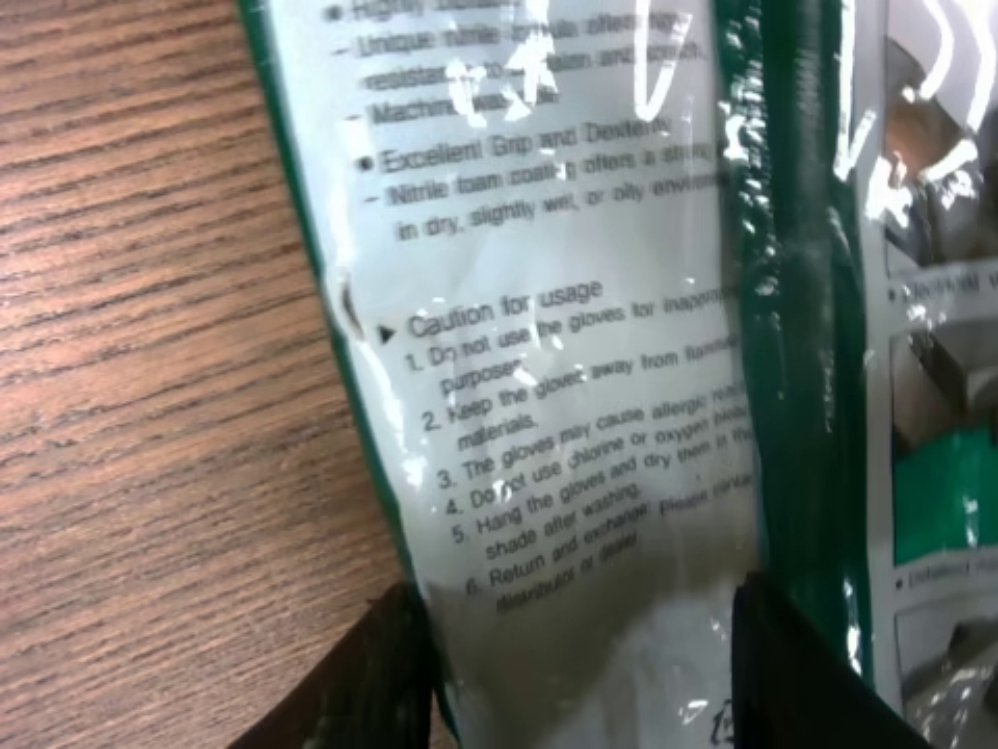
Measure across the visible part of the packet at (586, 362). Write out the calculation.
Real size ≈ 5.1 cm
Edge pixels: (348, 385), (737, 348)
Size in pixels = sqrt((737 - 348)^2 + (385 - 348)^2) = 391 px
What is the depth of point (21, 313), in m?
0.08
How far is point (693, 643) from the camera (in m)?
0.10
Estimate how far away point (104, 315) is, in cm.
8.1
